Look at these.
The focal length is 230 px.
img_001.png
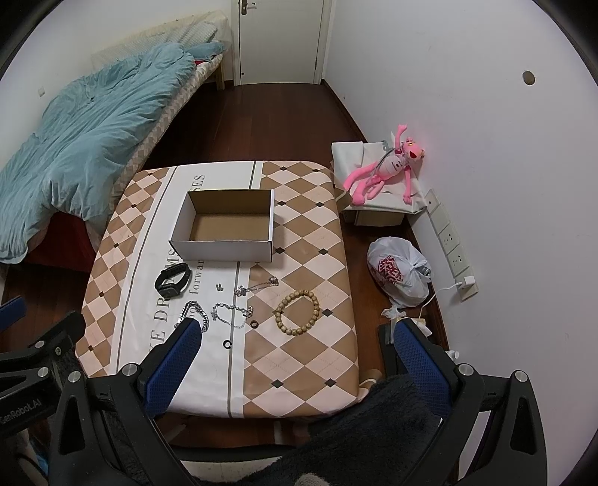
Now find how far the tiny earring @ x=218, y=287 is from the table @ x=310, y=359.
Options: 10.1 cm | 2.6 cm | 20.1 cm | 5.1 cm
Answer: 20.1 cm
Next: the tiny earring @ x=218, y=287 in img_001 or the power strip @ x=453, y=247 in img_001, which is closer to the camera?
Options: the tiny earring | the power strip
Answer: the tiny earring
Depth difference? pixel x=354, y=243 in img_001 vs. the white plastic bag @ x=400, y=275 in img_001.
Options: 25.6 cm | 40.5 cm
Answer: 25.6 cm
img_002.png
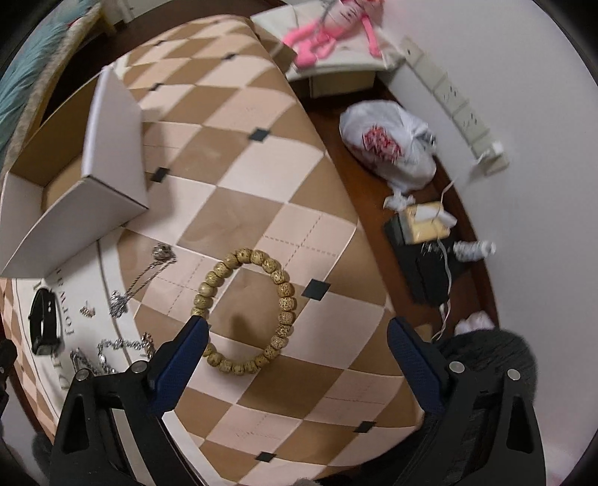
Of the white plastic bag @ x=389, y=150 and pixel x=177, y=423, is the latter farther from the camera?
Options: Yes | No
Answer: No
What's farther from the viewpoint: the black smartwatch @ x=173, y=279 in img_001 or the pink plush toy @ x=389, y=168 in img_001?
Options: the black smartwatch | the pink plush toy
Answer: the pink plush toy
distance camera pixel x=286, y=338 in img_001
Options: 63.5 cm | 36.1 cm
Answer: 36.1 cm
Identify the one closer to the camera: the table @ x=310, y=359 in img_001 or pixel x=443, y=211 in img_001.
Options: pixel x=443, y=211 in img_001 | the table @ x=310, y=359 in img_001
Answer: the table @ x=310, y=359 in img_001
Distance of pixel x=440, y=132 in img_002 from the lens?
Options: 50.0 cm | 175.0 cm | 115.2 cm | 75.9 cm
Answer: 50.0 cm
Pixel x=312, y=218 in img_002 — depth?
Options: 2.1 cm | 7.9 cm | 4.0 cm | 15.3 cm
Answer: 15.3 cm
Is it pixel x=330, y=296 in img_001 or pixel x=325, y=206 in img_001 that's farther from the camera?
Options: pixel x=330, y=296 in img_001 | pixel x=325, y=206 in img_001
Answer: pixel x=325, y=206 in img_001
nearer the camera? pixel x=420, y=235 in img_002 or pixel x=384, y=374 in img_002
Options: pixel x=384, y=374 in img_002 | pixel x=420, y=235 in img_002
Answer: pixel x=384, y=374 in img_002
